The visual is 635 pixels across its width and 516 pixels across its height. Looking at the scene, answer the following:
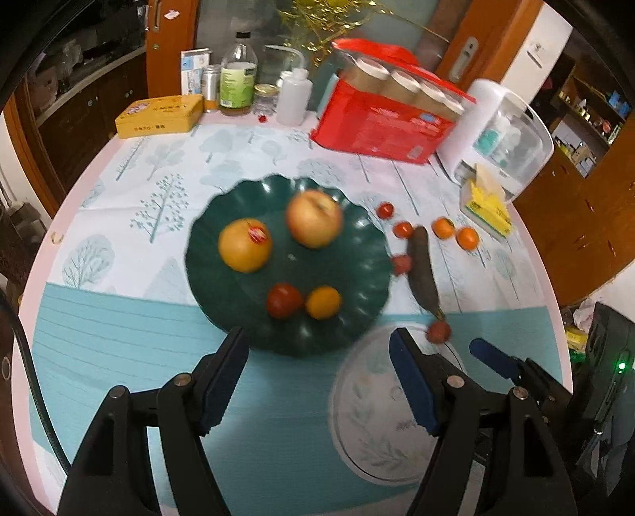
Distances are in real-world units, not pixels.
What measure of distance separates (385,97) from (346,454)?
494mm

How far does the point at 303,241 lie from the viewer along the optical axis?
0.929ft

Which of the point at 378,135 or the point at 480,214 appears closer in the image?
the point at 378,135

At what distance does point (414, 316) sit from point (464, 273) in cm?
15.3

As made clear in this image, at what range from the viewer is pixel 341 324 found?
25.4cm

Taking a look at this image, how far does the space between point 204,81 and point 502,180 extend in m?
0.718

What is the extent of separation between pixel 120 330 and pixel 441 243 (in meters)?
0.479

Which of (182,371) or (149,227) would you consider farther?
(149,227)

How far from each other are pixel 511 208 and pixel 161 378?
3.025 ft

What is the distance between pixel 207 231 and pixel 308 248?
0.123m

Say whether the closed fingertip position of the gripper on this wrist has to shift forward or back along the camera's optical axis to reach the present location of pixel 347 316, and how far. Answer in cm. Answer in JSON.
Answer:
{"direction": "forward", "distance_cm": 13.1}

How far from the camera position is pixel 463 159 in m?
0.441

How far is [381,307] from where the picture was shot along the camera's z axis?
0.854 feet

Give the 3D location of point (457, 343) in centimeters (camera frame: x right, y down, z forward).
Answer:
(19.8, 10.4, 29.1)

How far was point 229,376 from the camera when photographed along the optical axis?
0.291ft

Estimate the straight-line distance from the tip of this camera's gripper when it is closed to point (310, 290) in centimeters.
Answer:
14.0

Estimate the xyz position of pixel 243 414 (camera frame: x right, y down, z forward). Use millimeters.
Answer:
(-69, 138, 194)

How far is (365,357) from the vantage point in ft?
0.829

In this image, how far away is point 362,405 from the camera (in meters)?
0.225

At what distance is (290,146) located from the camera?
16.18 inches

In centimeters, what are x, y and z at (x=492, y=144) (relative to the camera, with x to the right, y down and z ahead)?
(45.3, -32.0, 44.4)

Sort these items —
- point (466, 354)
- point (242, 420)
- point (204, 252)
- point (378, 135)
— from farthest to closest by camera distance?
1. point (378, 135)
2. point (466, 354)
3. point (204, 252)
4. point (242, 420)

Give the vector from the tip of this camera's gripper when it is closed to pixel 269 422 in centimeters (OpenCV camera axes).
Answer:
(-4.4, 11.1, 6.6)

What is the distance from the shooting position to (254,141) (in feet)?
1.298

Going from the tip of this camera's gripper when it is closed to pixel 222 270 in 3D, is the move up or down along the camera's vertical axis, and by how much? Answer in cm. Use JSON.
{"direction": "up", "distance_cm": 3.3}

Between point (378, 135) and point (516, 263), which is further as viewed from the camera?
point (516, 263)

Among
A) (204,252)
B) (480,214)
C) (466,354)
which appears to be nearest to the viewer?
(204,252)
